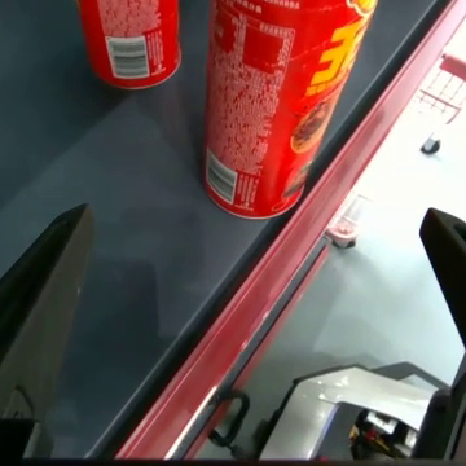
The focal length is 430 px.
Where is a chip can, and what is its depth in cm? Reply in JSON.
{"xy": [130, 26], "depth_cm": 25.5}
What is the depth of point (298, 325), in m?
1.22
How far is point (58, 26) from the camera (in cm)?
32.8
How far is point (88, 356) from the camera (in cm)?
22.5
